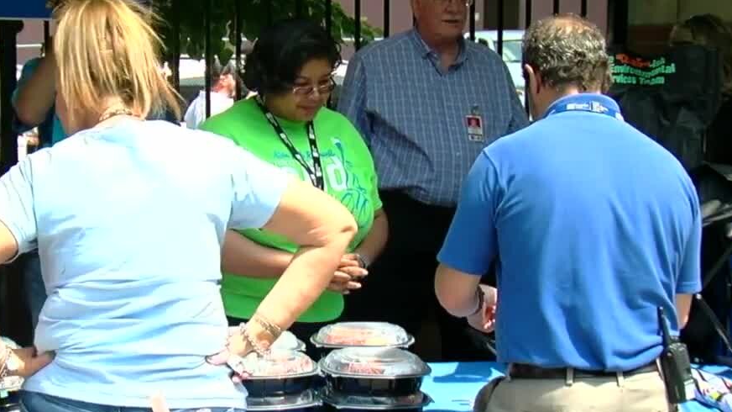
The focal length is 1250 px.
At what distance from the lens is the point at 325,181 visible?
336cm

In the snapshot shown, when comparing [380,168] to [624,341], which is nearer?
[624,341]

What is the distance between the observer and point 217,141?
2394 millimetres

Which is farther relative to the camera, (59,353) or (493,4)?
(493,4)

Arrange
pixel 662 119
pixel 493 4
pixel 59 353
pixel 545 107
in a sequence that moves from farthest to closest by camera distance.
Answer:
pixel 493 4 → pixel 662 119 → pixel 545 107 → pixel 59 353

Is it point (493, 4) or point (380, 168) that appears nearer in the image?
point (380, 168)

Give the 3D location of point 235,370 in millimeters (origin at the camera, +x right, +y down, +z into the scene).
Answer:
(-261, 328, 2499)

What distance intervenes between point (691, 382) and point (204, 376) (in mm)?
1062

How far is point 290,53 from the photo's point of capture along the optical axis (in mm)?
3302

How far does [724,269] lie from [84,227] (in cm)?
204

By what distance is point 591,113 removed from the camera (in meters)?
2.63

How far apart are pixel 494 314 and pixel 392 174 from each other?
1064 mm

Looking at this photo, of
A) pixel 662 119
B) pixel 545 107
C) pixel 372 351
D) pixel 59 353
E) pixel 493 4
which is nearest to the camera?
pixel 59 353

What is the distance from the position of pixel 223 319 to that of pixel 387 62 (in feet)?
5.57

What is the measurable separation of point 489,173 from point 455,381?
1043 millimetres

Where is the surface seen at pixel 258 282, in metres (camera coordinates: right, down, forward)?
(-0.28, 0.20, 3.25)

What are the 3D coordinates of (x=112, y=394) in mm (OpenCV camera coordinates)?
(-452, 336, 2229)

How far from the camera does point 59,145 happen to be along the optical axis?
2.29m

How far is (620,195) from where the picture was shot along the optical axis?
2531 millimetres

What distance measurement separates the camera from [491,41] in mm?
10579

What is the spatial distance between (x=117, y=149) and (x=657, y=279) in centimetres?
113

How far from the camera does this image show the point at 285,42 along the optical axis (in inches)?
131

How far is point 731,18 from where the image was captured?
15.7 ft
